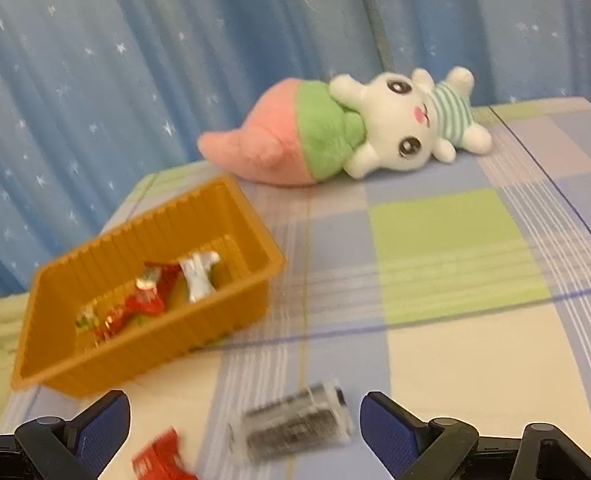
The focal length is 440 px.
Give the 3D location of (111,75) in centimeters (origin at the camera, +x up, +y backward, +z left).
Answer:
(31.2, -73.3, 32.8)

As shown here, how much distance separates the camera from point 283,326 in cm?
39.7

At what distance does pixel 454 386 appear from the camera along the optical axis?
300 millimetres

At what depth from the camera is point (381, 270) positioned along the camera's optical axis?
419 millimetres

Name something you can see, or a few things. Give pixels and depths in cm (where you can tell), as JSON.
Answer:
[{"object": "red candy", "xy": [163, 471], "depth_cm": 27.6}, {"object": "clear packet", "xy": [294, 425]}]

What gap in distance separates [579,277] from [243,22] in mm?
658

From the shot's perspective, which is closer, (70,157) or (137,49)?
(137,49)

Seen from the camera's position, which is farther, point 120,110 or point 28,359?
point 120,110

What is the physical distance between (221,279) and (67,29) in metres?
0.586

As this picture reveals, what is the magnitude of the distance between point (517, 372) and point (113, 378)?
350mm

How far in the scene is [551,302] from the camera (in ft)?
1.074

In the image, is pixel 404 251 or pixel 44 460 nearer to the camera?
pixel 44 460

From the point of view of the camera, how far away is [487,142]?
0.515m

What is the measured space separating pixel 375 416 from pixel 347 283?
302 millimetres

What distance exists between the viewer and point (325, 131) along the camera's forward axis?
508mm

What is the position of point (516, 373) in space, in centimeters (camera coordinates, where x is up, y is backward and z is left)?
(-9.3, -29.0, -16.6)

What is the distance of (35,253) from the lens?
106.6 centimetres

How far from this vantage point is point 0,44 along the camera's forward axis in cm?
69.1
